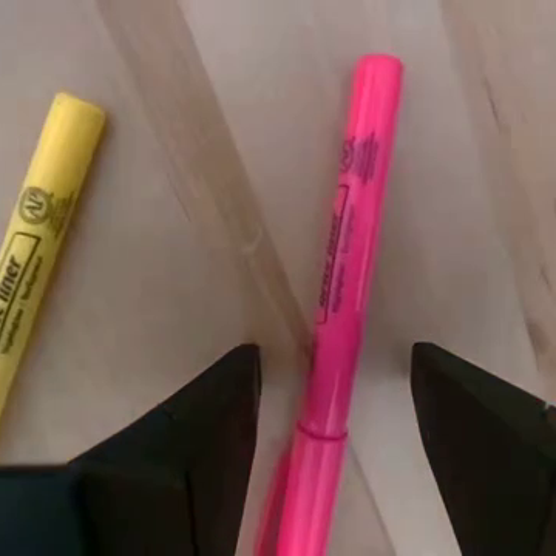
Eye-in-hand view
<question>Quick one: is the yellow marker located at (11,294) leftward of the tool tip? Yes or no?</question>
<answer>yes</answer>
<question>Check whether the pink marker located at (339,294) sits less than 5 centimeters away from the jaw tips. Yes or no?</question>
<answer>yes</answer>
